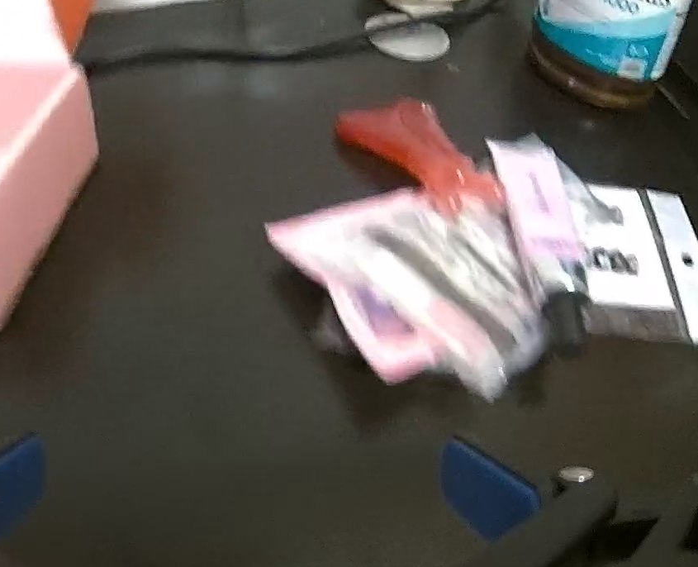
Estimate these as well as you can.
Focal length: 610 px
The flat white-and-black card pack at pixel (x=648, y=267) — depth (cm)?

The camera is 29.0 centimeters from the flat white-and-black card pack at pixel (x=648, y=267).

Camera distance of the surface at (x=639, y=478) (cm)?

Its depth is about 22.1 centimeters.

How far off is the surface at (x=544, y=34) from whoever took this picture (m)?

About 0.362 meters from the camera.

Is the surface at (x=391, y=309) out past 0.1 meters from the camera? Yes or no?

yes

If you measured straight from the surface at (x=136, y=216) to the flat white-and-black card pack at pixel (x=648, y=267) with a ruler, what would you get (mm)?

~258 millimeters

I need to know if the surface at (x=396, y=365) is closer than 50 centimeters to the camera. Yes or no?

yes

